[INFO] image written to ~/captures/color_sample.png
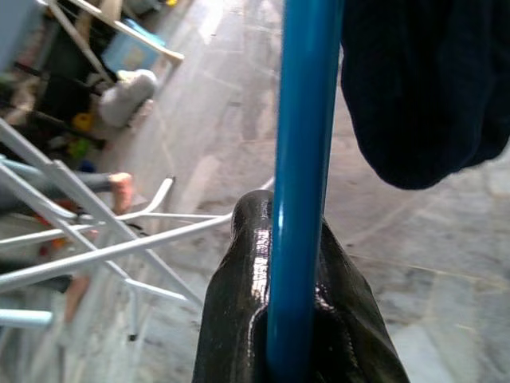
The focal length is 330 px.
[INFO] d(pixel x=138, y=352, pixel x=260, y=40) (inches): 47.2
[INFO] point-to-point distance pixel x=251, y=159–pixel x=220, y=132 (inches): 8.8
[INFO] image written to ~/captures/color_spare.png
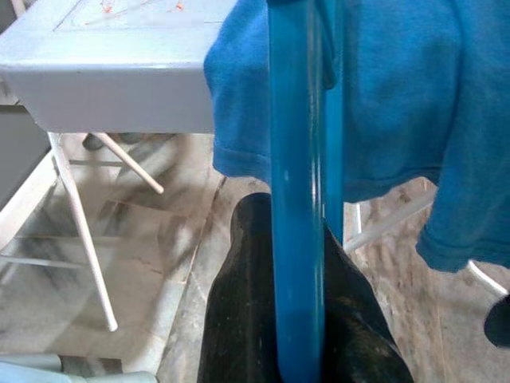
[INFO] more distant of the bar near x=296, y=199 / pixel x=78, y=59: pixel x=78, y=59
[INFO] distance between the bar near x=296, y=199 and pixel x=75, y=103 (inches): 6.7
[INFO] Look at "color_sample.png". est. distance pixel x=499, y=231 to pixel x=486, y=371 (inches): 9.7
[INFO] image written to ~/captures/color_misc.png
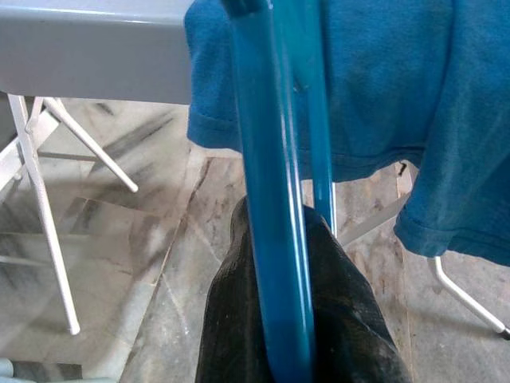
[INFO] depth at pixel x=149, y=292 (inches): 31.7
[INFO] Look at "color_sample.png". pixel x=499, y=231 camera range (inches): 23.7
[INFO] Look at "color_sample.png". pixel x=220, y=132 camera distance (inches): 47.1
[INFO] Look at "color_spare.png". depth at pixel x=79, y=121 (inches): 7.2
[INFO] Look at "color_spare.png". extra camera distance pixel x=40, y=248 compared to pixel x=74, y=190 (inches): 12.2
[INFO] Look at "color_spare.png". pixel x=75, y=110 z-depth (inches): 7.0
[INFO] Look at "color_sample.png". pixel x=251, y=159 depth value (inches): 41.2
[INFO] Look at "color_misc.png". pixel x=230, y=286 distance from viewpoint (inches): 2.5
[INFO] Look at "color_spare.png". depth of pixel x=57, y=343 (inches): 31.5
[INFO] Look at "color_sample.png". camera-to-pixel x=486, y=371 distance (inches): 21.5
